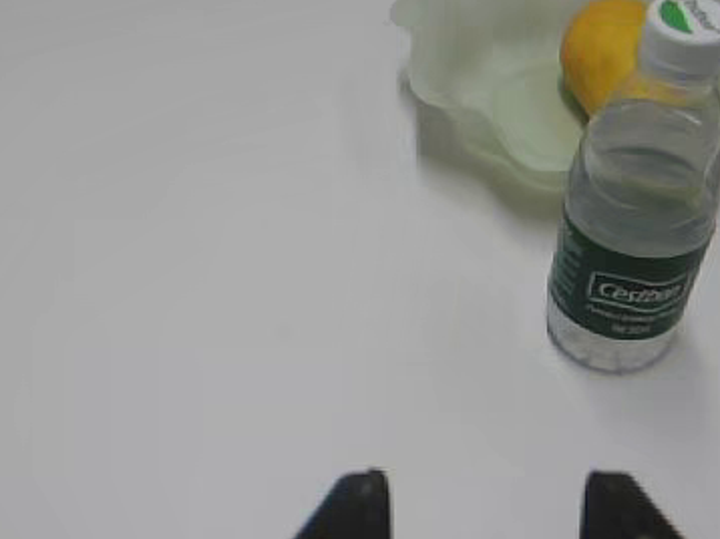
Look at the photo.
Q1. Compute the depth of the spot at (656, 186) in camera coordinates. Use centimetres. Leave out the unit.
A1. 36.2

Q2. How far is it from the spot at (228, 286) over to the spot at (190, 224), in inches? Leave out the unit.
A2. 1.9

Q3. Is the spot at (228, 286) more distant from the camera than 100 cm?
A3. no

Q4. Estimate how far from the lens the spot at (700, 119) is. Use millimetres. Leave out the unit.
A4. 350

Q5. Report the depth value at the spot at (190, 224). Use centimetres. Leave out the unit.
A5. 50.2

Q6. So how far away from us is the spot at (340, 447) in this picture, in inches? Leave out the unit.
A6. 16.2

